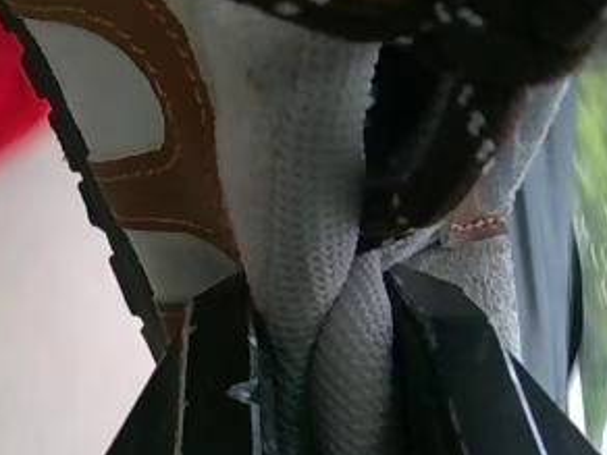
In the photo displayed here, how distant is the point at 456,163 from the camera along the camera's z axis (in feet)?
0.209

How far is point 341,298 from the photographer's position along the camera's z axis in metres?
0.074

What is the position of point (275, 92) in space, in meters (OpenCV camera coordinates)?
(-0.002, -0.011, 0.064)

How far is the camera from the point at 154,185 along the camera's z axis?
10.3cm

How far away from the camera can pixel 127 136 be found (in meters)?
0.102

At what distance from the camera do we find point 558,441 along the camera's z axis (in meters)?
0.065

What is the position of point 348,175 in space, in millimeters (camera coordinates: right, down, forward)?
(3, -4, 68)

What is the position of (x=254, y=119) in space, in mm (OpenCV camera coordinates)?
(-4, -9, 67)

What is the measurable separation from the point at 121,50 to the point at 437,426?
2.28 inches

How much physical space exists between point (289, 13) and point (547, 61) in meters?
0.018

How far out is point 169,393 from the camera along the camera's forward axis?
2.69 inches

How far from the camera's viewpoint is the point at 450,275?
94 mm

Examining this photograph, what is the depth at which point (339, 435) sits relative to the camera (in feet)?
0.236

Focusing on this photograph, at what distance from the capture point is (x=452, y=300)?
0.078 metres

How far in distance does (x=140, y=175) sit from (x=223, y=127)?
3.4 centimetres

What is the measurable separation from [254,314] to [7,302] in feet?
0.793

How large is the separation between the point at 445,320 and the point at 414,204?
1.2 cm
